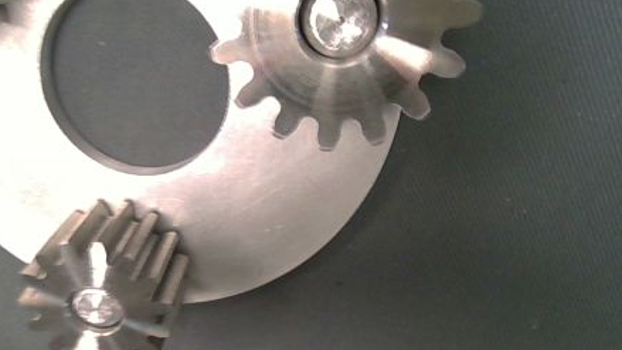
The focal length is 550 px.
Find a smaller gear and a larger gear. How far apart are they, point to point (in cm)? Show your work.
Smaller gear: pixel (104, 289), depth ≈ 14.2 cm
Larger gear: pixel (340, 51), depth ≈ 10.5 cm
Offset in the image plane ≈ 7.4 cm
Depth offset = 14.2 - 10.5 = 3.7 cm
Total distance = √(offset in the image plane² + depth offset²) = √(7.4² + 3.7²) = 8.3 cm
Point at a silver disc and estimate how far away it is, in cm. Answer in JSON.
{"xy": [258, 203], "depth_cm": 15.5}
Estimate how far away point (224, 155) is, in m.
0.15
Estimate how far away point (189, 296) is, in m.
0.17
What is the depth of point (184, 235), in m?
0.16
